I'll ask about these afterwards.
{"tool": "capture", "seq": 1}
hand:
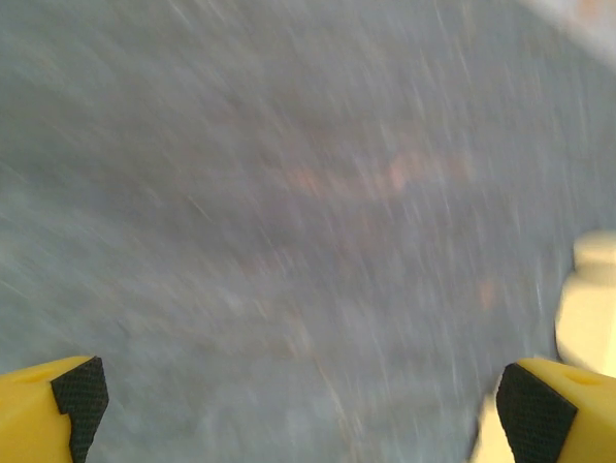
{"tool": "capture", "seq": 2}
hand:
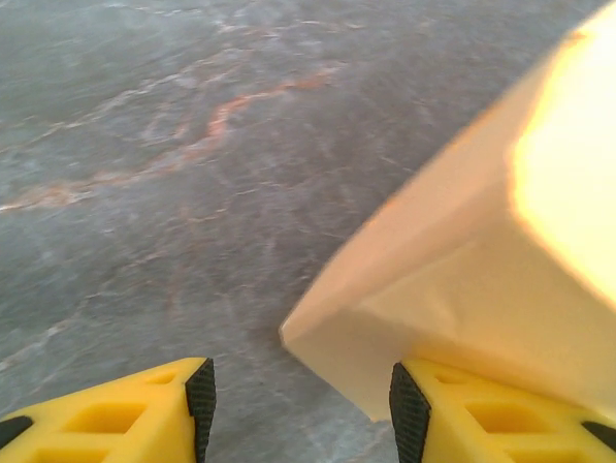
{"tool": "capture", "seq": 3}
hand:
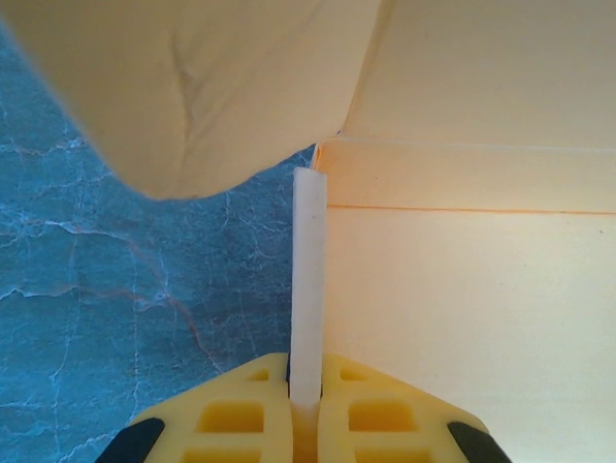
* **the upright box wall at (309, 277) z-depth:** 68 millimetres
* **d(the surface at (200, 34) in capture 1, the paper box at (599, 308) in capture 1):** 368 millimetres
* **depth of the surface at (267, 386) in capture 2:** 148 millimetres
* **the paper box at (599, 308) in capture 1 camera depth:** 336 millimetres
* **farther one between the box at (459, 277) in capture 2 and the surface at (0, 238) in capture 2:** the surface at (0, 238) in capture 2
